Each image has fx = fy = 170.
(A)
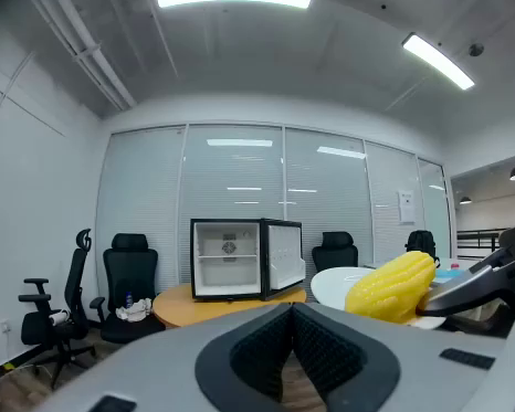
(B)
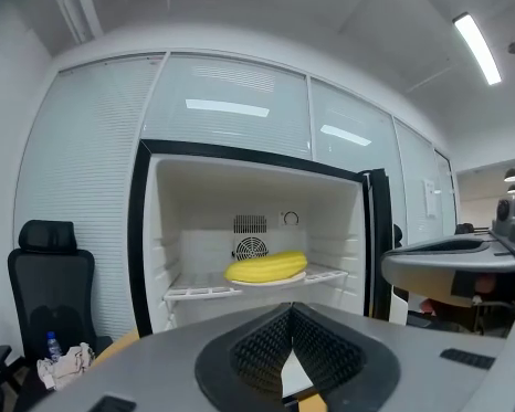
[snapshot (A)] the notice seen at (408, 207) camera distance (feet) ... 5
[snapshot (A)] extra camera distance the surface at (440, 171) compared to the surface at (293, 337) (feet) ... 6
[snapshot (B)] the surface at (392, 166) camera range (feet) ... 4
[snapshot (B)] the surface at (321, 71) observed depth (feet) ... 4
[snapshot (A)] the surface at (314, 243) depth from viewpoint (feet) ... 5
